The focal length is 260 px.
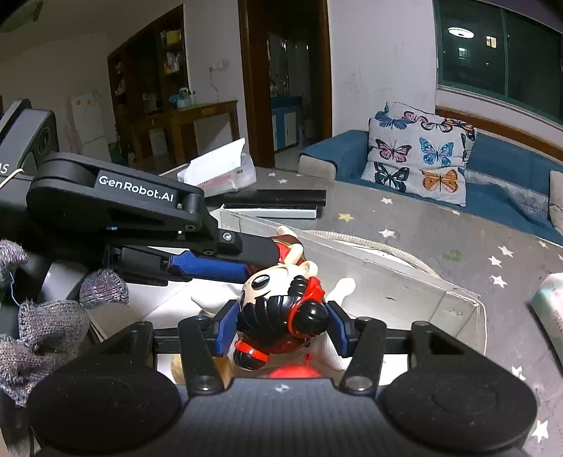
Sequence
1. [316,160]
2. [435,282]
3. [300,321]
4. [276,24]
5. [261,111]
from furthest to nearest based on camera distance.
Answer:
[276,24] → [261,111] → [316,160] → [435,282] → [300,321]

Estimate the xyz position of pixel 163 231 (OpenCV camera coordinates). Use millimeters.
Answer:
(-57, -5, 116)

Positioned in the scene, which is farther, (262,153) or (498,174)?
(262,153)

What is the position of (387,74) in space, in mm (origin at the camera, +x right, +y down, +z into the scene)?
(772, -1245, 1515)

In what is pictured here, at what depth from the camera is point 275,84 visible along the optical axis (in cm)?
334.6

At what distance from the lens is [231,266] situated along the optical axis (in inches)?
7.36

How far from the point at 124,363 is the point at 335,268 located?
0.193 m

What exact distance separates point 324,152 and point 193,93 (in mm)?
1945

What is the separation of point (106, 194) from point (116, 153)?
457.6 centimetres

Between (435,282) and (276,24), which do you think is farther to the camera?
(276,24)

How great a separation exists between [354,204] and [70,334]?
0.438m

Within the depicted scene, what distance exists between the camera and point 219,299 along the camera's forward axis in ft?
0.800

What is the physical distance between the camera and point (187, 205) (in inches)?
4.22

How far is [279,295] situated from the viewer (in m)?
0.121

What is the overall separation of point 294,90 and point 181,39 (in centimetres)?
197.5

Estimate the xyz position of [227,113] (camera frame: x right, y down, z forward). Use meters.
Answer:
(-0.571, -1.331, 2.390)

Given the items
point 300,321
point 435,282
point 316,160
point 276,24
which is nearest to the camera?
point 300,321

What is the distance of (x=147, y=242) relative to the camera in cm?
11.7

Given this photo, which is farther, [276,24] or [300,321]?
[276,24]

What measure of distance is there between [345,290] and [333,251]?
0.036m

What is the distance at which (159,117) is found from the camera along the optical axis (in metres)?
1.970

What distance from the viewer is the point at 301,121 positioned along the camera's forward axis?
11.778 feet

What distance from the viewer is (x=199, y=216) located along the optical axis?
109 mm
